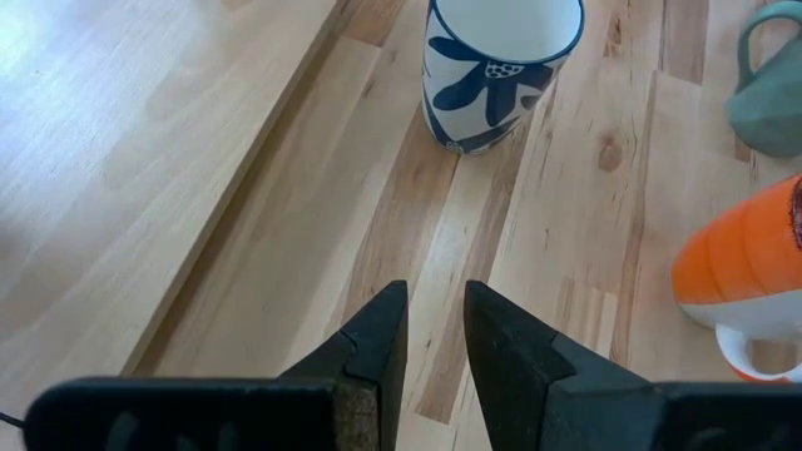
the leaf-patterned mug @ [499, 44] up/down offset (gripper frame): up 7 centimeters
the orange mug @ [736, 271] left/right of gripper: right
required TCP move to reach the white handle: right 18 centimeters / down 8 centimeters / forward 10 centimeters
